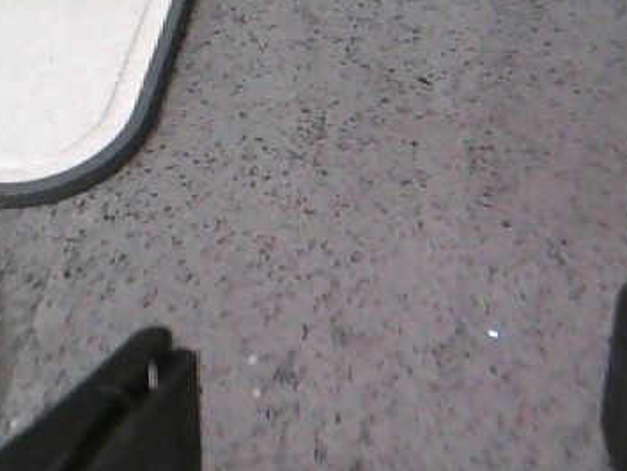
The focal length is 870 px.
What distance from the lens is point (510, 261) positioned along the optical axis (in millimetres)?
302

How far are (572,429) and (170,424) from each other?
0.621 ft

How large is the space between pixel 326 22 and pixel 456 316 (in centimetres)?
15.2

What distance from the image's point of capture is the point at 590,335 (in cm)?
28.5

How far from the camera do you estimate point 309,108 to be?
0.346m

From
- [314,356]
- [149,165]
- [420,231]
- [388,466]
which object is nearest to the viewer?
[388,466]

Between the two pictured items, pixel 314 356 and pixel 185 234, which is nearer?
pixel 314 356

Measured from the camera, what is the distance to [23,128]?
0.337 metres

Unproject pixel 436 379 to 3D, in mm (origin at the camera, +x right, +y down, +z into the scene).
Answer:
(39, 45, 279)

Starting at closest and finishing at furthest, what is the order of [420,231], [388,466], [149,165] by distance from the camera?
1. [388,466]
2. [420,231]
3. [149,165]

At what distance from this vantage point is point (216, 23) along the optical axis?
37.7 centimetres

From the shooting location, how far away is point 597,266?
0.299 m

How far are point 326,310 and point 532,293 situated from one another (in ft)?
0.229

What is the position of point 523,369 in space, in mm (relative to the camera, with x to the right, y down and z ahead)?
(67, 42, 280)

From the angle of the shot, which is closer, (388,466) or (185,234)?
(388,466)

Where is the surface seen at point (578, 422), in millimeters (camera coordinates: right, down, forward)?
(81, 57, 269)

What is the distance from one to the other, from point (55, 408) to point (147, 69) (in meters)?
0.272

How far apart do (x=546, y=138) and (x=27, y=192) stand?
193 mm

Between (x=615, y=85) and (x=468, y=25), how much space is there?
68mm

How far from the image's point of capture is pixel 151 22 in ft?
1.211

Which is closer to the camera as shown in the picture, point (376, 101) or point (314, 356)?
point (314, 356)

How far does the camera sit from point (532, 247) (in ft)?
1.001

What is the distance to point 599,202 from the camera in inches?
12.37
